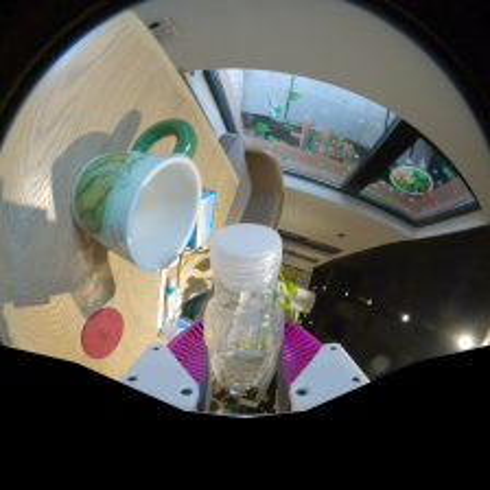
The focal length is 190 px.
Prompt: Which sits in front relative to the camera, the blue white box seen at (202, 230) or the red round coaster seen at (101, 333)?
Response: The red round coaster

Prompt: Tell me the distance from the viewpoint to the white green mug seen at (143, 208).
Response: 15.8 cm

